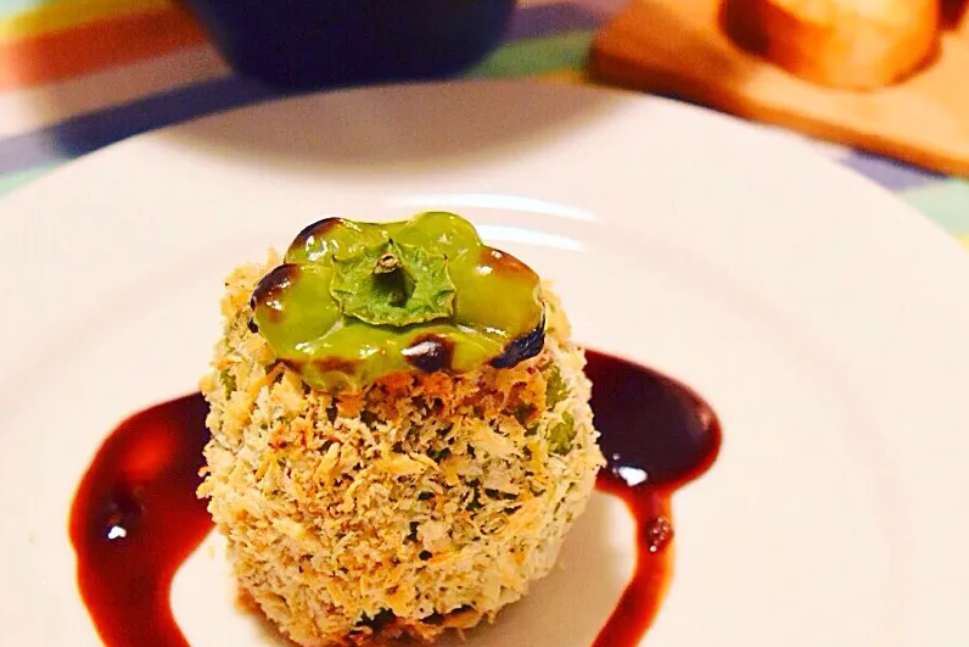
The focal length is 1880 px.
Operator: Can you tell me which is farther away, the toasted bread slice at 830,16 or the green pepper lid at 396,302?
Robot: the toasted bread slice
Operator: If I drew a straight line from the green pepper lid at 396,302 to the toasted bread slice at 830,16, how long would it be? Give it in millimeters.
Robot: about 196 mm
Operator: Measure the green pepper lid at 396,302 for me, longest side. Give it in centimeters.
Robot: about 5.1 cm
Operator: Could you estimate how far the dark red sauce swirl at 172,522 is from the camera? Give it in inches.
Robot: about 14.9 in
